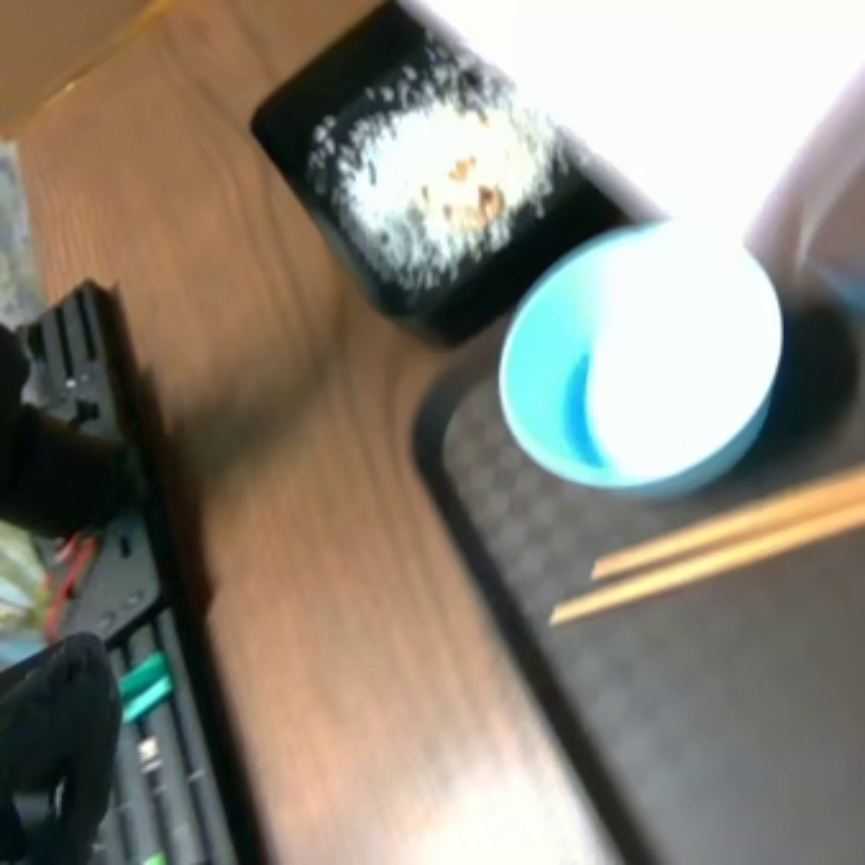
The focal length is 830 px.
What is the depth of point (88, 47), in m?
0.83
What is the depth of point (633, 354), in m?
0.39
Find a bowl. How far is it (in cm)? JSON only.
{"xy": [643, 362], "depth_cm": 38.8}
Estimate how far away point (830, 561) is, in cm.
31.7
